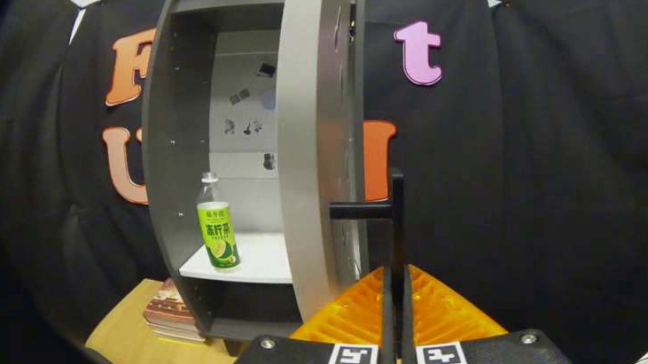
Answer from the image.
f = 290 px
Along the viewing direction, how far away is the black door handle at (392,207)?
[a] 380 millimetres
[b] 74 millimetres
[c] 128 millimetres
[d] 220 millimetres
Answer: c
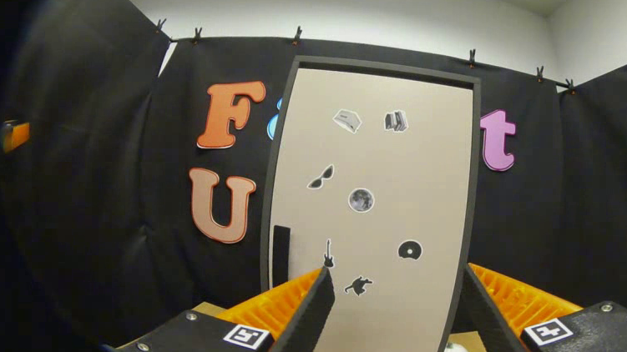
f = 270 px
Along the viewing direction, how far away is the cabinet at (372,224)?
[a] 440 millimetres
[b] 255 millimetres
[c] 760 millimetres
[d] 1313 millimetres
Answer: a
